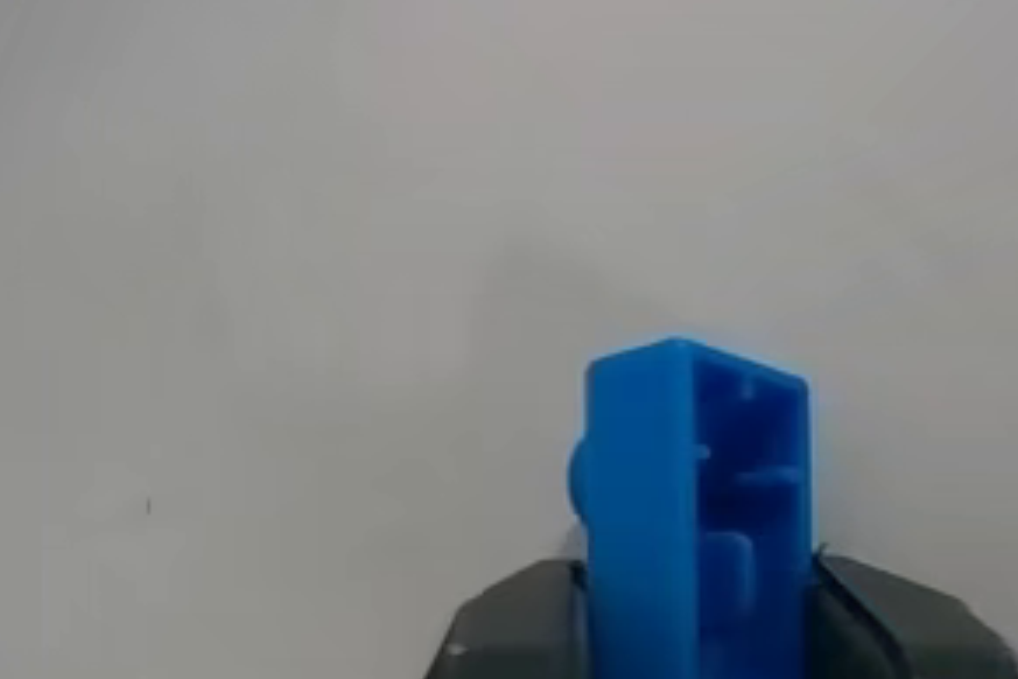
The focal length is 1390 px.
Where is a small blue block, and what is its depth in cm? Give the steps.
Pixel: (704, 516)
Endpoints: (588, 576), (808, 570)
Apparent span = √((808 - 588)² + (576 - 570)²) = 220 px
Actual span ≈ 1.6 cm
Distance from the camera = focal length × actual span / apparent span = 1390 × 1.6 / 220 = 10.1 cm
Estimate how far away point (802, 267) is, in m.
0.108
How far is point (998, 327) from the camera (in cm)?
10.3
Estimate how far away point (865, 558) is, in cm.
10.0
